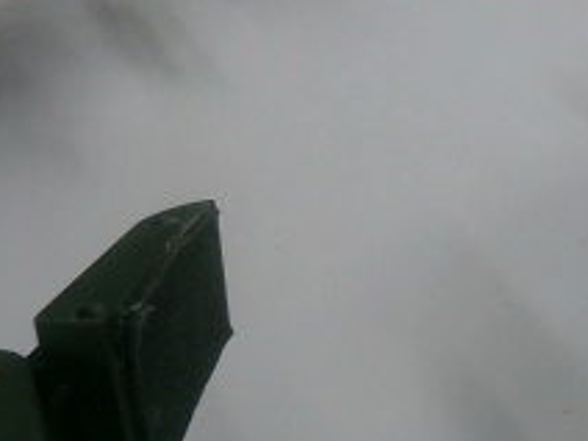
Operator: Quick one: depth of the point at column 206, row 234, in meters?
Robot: 0.097 meters
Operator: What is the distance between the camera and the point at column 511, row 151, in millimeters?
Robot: 221 millimeters
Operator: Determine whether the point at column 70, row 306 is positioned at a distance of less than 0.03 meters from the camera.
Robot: Nope
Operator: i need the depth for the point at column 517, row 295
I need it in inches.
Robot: 7.1 inches
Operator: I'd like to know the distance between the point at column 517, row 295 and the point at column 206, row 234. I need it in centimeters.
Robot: 12.0 centimeters
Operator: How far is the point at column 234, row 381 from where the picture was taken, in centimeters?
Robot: 19.7 centimeters
